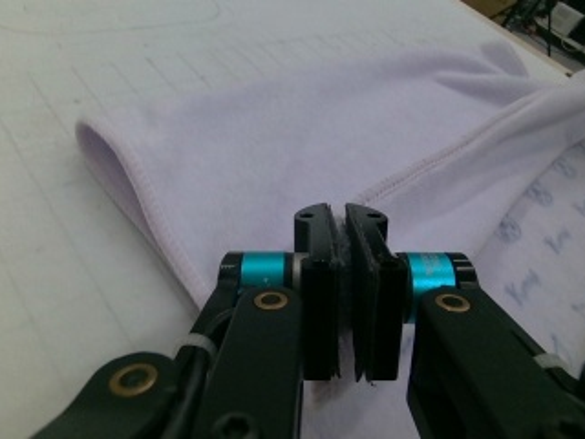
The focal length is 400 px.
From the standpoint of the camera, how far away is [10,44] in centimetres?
19.4

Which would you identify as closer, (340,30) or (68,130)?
(68,130)

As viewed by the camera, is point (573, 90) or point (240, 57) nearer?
point (240, 57)

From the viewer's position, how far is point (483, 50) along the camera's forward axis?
367 mm

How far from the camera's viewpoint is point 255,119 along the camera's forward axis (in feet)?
0.65

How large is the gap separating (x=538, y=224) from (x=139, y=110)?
0.22 metres

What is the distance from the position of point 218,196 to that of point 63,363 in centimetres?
7.9

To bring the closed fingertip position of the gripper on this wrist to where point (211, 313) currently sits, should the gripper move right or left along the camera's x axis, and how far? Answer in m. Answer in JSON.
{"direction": "left", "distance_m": 0.027}

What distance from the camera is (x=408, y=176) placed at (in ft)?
0.65

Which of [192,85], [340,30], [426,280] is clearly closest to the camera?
[426,280]

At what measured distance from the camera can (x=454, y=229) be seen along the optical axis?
0.19 m

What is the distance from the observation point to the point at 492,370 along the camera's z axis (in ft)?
0.18

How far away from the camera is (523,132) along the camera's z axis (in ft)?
0.81

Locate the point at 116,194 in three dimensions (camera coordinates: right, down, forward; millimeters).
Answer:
(-65, -9, 147)

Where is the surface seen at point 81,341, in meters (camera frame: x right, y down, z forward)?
(-0.063, 0.036, 0.118)

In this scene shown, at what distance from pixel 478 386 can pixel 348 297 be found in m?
0.04

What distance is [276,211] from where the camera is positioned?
16.9 cm

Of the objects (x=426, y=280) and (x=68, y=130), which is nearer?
(x=426, y=280)

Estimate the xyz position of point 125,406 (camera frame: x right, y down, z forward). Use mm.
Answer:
(-21, 24, 51)

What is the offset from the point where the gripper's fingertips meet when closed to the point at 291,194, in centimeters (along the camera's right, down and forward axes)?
(-1.2, -1.8, 6.4)

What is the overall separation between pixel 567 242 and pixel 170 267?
21.3cm

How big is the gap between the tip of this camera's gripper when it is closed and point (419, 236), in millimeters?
85

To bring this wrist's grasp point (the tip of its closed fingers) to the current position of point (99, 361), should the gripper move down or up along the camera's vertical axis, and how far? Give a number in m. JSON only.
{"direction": "down", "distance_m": 0.034}

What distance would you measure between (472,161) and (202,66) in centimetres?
16.2

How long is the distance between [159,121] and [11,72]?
7.4cm

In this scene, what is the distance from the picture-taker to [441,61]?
30.3 cm

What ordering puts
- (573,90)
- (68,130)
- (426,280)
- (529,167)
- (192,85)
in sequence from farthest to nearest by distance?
1. (573,90)
2. (529,167)
3. (192,85)
4. (68,130)
5. (426,280)
